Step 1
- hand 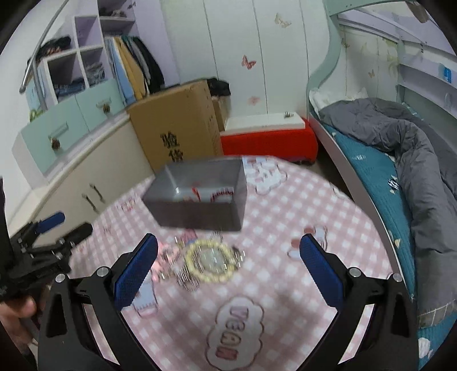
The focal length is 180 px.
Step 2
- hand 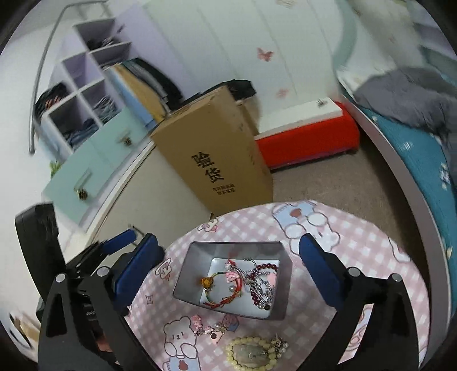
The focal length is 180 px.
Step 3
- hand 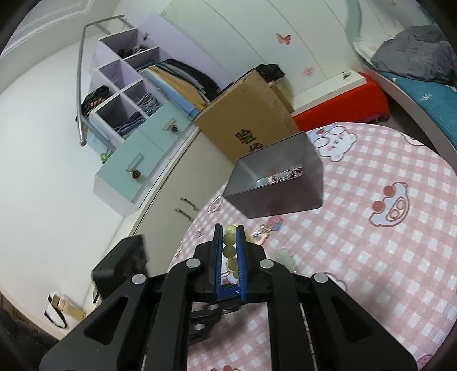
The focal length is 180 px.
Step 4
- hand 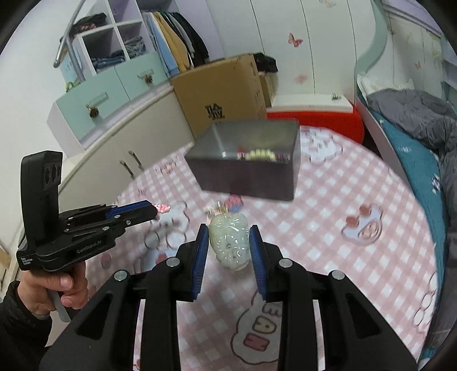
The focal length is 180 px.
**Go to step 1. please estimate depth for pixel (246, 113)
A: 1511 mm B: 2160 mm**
A

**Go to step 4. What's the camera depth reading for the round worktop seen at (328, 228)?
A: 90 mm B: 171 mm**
B

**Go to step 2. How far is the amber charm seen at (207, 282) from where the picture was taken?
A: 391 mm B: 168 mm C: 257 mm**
C

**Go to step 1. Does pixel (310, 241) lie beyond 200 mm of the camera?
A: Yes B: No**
B

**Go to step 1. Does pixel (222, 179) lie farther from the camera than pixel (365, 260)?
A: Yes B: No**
A

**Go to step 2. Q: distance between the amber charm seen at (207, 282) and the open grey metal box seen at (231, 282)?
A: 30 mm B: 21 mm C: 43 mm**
C

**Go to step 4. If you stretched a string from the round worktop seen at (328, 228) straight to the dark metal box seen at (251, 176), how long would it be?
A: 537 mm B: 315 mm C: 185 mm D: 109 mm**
D

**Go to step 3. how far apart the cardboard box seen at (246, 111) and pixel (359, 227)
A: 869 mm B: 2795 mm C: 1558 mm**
A

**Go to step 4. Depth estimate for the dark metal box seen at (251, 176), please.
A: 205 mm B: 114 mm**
A

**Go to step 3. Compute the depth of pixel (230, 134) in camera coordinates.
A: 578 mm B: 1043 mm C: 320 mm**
B

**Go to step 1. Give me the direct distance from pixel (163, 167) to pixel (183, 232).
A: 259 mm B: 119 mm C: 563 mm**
B

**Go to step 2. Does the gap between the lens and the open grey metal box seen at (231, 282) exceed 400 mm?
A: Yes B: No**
B

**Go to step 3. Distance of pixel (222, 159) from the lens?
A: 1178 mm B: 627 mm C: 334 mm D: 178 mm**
A

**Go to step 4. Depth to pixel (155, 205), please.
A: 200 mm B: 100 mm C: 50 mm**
A

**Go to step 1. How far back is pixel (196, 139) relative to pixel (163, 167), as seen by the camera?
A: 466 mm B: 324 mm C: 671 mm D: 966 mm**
C

